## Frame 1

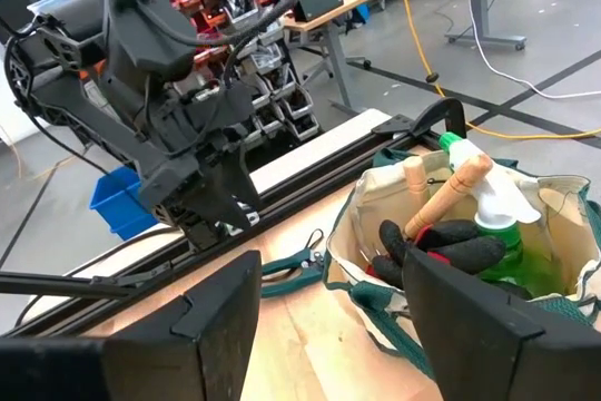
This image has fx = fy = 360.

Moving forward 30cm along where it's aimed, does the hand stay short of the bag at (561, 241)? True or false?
False.
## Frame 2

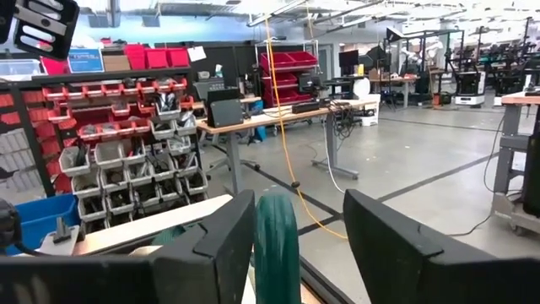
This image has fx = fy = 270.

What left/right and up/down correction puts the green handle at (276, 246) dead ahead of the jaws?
0.9cm to the left / 1.7cm down.
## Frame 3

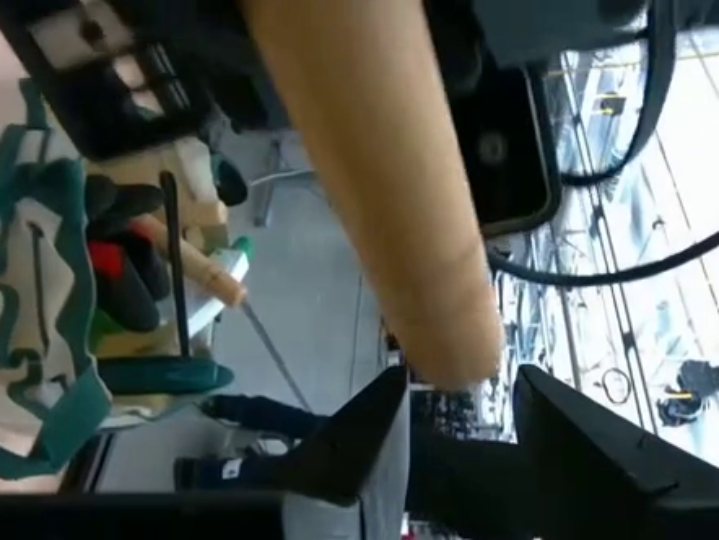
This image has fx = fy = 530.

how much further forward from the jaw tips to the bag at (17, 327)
Approx. 13.1cm.
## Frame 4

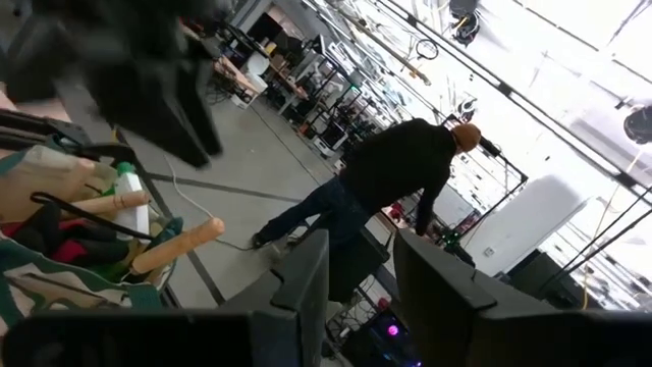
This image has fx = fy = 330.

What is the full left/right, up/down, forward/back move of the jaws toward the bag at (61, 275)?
22.8cm to the left / 10.6cm down / 12.5cm forward.
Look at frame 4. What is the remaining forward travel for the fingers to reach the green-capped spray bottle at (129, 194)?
Approx. 20.2cm.
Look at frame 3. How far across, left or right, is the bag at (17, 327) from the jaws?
19.8cm to the left.
